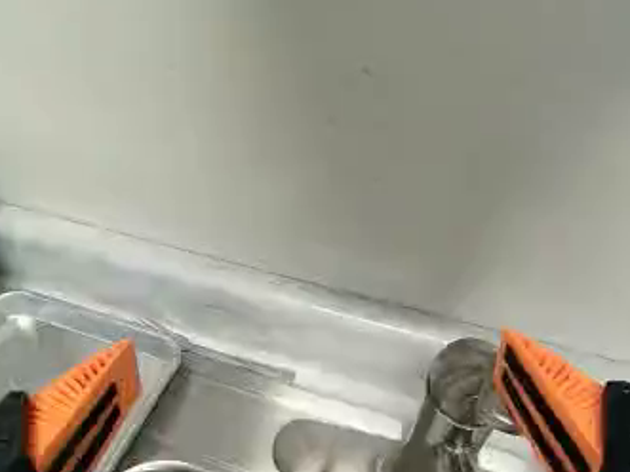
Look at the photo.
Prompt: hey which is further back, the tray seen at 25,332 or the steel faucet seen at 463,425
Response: The tray is deeper.

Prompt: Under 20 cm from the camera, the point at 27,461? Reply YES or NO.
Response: YES

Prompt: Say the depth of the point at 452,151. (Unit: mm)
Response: It's about 290 mm away.

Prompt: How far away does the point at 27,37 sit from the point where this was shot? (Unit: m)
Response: Estimated at 0.337 m.

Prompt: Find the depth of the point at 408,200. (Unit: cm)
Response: Roughly 32.6 cm.

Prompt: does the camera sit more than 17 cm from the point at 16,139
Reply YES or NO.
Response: YES

